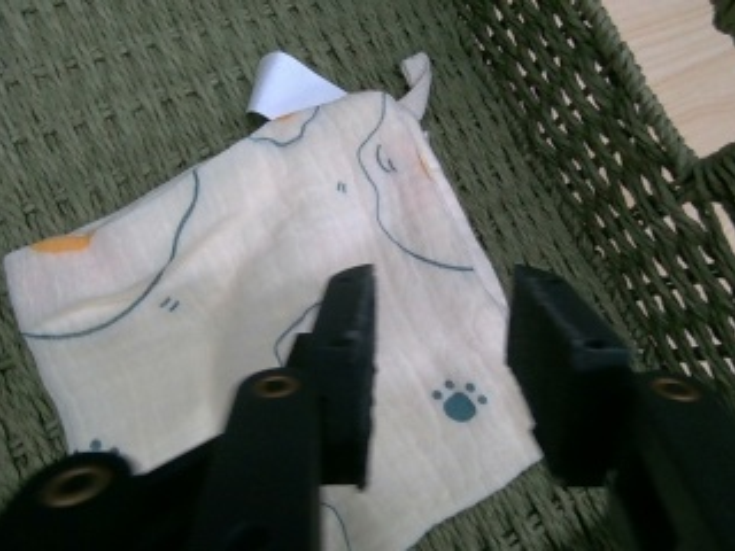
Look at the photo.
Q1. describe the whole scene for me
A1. A black two-finger gripper is open over a cream-coloured cloth with dark blue line drawings and orange spots. The cloth lies on a dark green woven surface that looks like the inside of a basket. A light wood-look surface shows at the top right.

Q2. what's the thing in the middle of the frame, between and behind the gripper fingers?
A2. It's a pale fabric cloth printed with line drawings and a paw print.

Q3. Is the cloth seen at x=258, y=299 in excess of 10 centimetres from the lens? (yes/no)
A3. yes

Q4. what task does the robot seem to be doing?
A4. Handling a cloth in a basket

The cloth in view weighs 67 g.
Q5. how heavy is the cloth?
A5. The cloth weighs 67 g.

